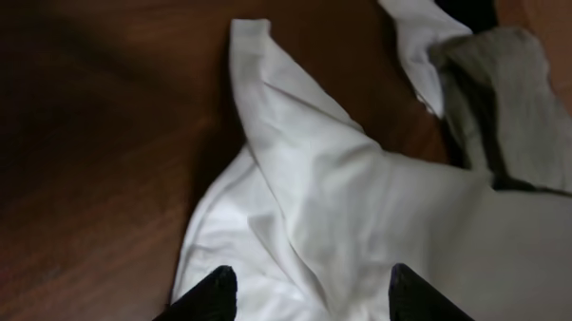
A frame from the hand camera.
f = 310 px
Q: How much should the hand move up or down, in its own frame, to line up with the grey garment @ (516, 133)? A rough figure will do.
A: You'd move 3 cm down.
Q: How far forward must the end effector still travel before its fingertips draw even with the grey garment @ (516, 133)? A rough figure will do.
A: Close to 23 cm.
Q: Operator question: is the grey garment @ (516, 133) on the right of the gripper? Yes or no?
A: Yes.
